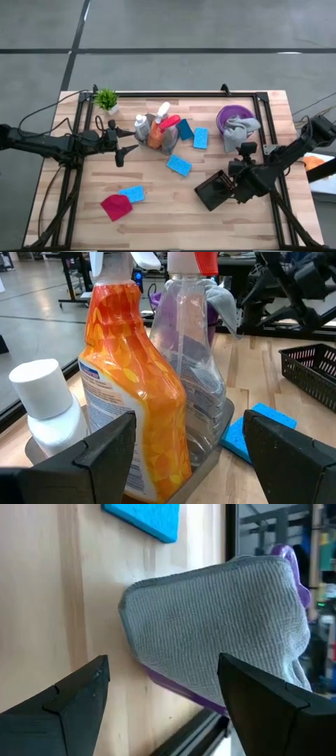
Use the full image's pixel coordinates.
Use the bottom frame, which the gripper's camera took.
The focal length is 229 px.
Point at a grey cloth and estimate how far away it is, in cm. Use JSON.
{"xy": [217, 626], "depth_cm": 13.3}
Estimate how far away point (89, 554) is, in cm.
20.2
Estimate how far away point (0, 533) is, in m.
0.150
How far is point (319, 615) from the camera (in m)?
2.627
